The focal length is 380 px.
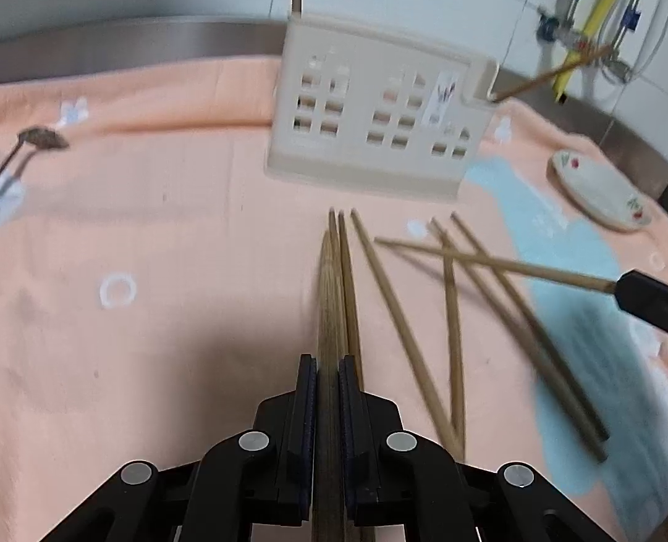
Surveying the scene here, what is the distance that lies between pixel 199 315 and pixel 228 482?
15.7 cm

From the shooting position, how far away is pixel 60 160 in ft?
0.879

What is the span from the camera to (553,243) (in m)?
0.362

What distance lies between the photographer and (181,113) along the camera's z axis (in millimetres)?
339

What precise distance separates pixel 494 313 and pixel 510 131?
36.3cm

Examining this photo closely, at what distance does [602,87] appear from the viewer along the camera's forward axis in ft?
1.662

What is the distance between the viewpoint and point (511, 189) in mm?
425

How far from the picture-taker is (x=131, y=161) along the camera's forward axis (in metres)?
0.296

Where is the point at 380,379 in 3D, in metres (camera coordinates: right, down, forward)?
(0.027, 0.062, 0.209)

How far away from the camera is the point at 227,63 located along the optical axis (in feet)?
1.102

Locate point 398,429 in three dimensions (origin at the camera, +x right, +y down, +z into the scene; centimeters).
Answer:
(1.6, 3.8, 8.5)

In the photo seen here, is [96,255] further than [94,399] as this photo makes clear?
Yes

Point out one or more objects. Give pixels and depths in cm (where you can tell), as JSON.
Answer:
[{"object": "wooden chopstick", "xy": [329, 316]}, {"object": "cream utensil holder", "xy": [374, 119], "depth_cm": 29.0}, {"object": "peach towel", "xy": [139, 218], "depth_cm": 25.1}]

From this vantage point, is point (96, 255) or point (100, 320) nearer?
point (100, 320)

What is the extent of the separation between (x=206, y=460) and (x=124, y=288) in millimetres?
175

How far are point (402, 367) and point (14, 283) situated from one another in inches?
10.03

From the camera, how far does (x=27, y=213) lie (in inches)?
8.49
